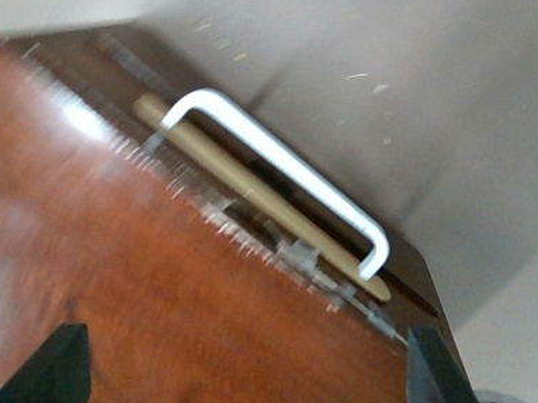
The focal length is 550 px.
For the jaws to point directly at the handle, the camera frame direction is up.
The sideways correction needed to align the end effector with the handle is 30 mm left.
The handle lies ahead of the gripper tips, along the gripper axis, by 179 mm.
